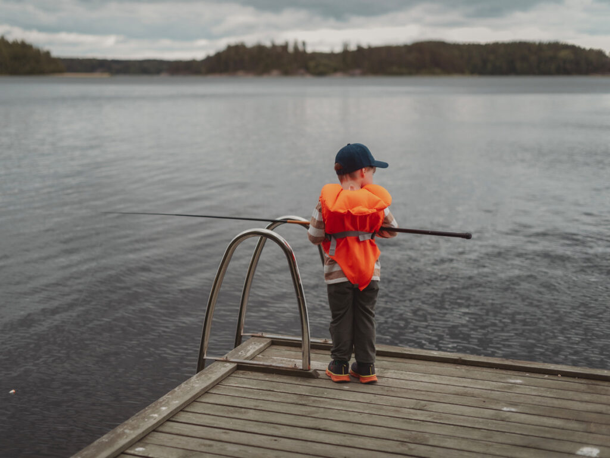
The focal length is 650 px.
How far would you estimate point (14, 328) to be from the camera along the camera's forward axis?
7.25m

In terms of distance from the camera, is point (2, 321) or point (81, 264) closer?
point (2, 321)

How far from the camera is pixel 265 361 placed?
14.5 ft

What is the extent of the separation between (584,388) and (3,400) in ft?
15.7

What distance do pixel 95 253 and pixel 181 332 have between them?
367 centimetres

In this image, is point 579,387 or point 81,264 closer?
point 579,387

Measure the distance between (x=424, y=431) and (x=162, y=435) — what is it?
137 centimetres

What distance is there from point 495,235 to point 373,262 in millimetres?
7922

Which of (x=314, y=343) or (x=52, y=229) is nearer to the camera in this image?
(x=314, y=343)

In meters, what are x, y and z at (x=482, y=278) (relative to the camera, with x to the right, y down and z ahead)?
(2.42, 0.67, 8.84)

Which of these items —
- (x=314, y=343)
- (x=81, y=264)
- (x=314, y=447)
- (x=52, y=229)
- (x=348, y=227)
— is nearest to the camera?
(x=314, y=447)

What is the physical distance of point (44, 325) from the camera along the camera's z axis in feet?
24.1

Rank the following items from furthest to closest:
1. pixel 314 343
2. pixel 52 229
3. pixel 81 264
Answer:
pixel 52 229 → pixel 81 264 → pixel 314 343

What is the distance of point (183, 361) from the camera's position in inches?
257

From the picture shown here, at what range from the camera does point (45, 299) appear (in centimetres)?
814

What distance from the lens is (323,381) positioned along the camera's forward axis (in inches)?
160

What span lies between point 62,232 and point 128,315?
4.53 metres

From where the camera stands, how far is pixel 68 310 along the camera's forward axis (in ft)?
25.9

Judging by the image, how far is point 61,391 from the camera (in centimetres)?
595

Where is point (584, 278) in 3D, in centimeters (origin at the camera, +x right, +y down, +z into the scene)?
(378, 67, 876)

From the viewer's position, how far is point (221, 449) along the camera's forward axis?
3.23m

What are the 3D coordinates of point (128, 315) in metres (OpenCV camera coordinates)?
(-2.12, 1.04, 7.77)

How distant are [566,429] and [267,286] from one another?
18.6ft
